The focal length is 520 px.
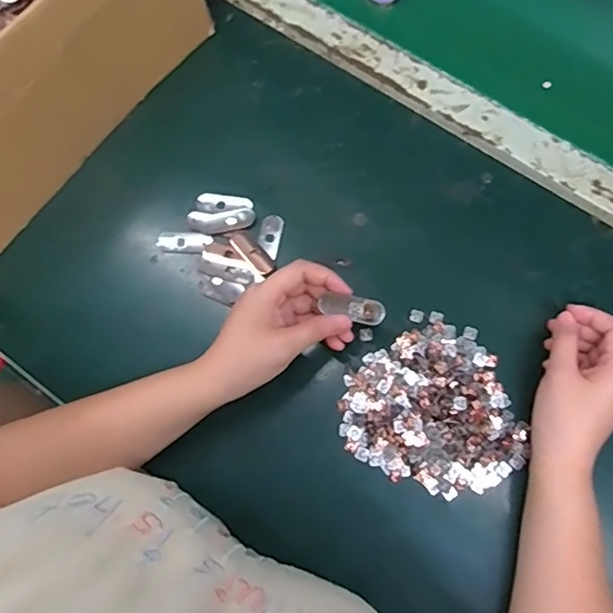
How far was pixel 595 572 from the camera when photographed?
13.14 inches

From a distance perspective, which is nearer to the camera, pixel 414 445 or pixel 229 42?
pixel 414 445

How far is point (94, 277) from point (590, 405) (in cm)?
42.2

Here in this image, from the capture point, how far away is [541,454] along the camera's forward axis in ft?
1.19

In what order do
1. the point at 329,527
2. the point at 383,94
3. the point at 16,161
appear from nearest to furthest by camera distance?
1. the point at 329,527
2. the point at 16,161
3. the point at 383,94

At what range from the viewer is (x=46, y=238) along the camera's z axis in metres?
0.50

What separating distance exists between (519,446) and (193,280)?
307mm

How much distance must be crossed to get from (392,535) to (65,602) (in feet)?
0.78

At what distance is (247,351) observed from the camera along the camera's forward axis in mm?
382

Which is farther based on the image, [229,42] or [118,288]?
[229,42]

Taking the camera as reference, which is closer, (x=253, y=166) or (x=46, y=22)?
(x=46, y=22)

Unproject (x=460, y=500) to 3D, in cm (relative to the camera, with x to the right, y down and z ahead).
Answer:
(11.9, 14.9, 39.3)

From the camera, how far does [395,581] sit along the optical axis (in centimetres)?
37.5

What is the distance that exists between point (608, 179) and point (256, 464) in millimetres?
391

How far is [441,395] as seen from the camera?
40.9 cm

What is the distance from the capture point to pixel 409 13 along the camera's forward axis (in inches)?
21.65

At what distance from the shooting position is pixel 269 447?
1.398ft

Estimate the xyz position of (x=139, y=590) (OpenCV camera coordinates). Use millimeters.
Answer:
(-78, 134, 256)

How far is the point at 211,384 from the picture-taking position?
1.277 ft

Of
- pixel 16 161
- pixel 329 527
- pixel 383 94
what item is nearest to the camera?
pixel 329 527

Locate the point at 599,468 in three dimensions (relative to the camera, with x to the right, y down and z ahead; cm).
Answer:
(23.5, 13.0, 40.0)

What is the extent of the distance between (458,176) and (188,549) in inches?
14.44

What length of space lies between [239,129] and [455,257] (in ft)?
0.78
